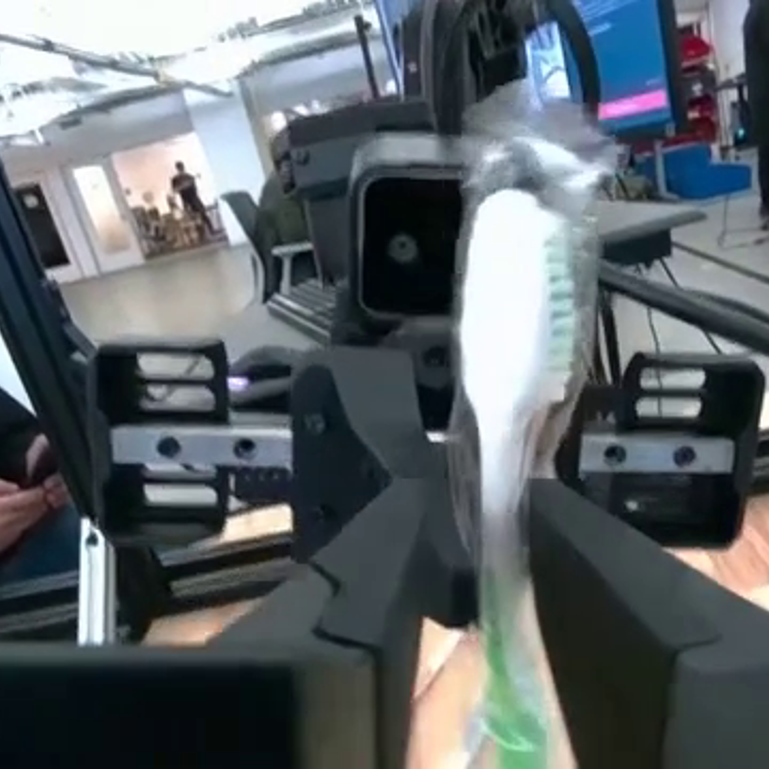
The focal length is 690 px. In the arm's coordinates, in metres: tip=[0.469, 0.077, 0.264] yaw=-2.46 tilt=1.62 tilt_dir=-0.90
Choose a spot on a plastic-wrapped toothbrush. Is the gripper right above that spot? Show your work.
Plastic-wrapped toothbrush: pixel (526, 297)
Going straight down, the gripper lands at: (489, 558)
Gap right in the picture ~ 0.014 m
Gap up in the picture ~ 0.001 m
Picture right, in the arm's axes = (cos(yaw), sin(yaw)) = (cos(-2.46), sin(-2.46)) = (-0.777, -0.630)
Picture up, in the arm's axes = (-sin(yaw), cos(yaw)) = (0.630, -0.777)
Move = gap right * picture right + gap up * picture up = 0.014 * (-0.777, -0.630) + 0.001 * (0.630, -0.777) = (-0.010, -0.010) m
Goal = tip + move = (0.469, 0.077) + (-0.010, -0.010) = (0.459, 0.067) m
Distance to move = sqrt((-0.010)**2 + (-0.010)**2) = 0.014 m
Lined up (within 0.02 m)? 0.014 < 0.02, so yes
